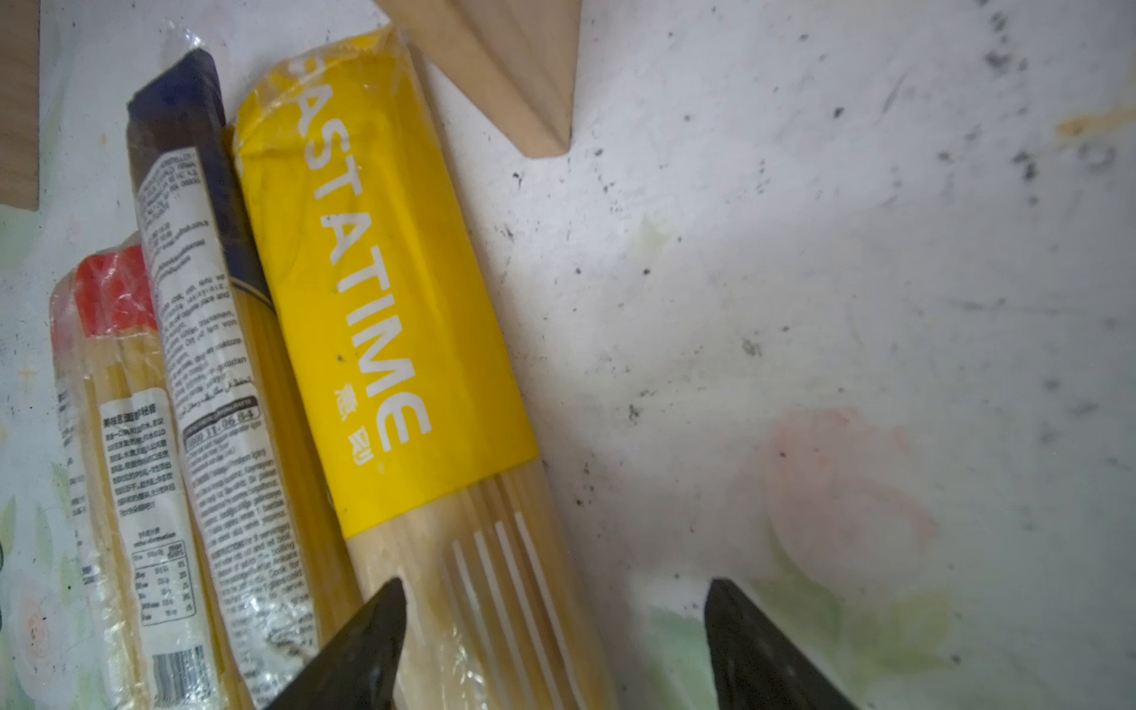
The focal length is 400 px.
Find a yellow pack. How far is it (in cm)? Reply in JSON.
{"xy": [392, 333], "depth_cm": 10.9}
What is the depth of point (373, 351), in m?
0.11
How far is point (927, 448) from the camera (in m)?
0.09
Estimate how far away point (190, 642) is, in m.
0.17
